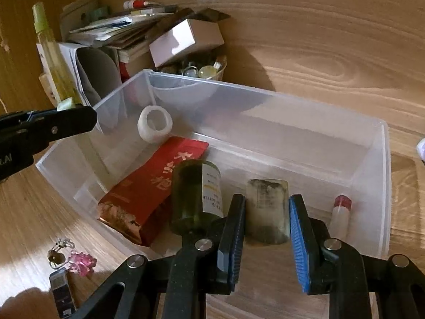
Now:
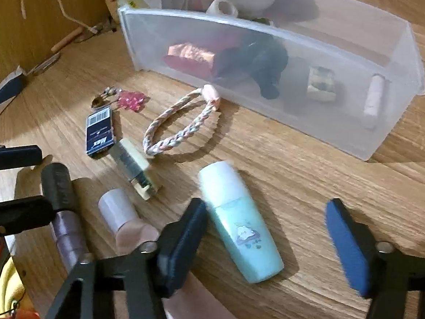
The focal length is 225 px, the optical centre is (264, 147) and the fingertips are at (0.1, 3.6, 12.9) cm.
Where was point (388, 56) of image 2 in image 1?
[356, 168]
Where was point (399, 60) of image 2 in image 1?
[366, 185]
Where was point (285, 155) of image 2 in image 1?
out of view
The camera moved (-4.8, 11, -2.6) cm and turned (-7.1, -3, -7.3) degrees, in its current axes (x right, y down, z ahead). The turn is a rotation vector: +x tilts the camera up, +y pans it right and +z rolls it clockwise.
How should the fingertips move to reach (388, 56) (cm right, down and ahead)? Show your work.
Same point in image 1: (356, 168)
Lens distortion: too large to triangulate
Depth ≈ 21.8 cm
Right of the camera ≈ 14.5 cm
Down from the camera ≈ -10.6 cm
From the fingertips = (right, down, depth) − fingertips = (14.5, -10.6, 21.8) − (0.1, 3.6, 12.9) = (14.4, -14.2, 8.9) cm
If I closed now, would that point be between the fingertips? no
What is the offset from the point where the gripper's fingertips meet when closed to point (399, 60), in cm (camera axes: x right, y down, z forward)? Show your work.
Same point in image 1: (366, 185)
Lens distortion: too large to triangulate
Depth ≈ 17.2 cm
Right of the camera ≈ 12.7 cm
Down from the camera ≈ -8.2 cm
From the fingertips = (right, down, depth) − fingertips = (12.7, -8.2, 17.2) − (0.1, 3.6, 12.9) = (12.6, -11.8, 4.3) cm
If I closed now, would that point be between the fingertips? no
